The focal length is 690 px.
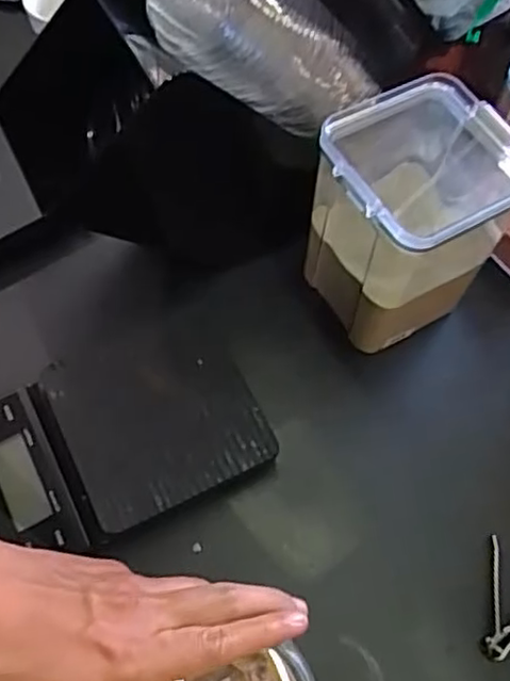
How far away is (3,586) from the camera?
339mm

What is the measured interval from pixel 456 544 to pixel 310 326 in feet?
0.627

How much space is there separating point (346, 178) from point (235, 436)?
0.612 feet

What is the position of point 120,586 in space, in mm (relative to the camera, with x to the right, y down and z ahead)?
(-70, 129, 360)

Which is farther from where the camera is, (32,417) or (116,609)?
(32,417)

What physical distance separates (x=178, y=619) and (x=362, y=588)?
16.1cm

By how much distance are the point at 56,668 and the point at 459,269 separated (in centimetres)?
34.5

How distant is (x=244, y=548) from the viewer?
47.3 centimetres

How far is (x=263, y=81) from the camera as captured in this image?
42.2 centimetres

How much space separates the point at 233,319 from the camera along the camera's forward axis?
1.704 ft

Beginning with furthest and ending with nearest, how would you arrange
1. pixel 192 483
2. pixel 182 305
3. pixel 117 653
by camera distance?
1. pixel 182 305
2. pixel 192 483
3. pixel 117 653

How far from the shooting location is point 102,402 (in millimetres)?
485

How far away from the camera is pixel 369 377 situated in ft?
1.731

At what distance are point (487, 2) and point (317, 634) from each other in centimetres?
40.5

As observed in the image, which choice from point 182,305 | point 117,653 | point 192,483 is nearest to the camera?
point 117,653

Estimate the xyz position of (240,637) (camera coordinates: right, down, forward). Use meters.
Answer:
(-0.007, 0.151, 0.347)

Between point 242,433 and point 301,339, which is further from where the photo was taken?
point 301,339

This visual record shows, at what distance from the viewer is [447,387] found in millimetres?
535

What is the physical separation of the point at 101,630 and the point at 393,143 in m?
0.375

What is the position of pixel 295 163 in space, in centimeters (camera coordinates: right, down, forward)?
(3.0, -13.1, 51.1)

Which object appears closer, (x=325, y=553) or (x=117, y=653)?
(x=117, y=653)

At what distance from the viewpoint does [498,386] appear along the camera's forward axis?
53.8 centimetres

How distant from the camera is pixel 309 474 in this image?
0.499 meters
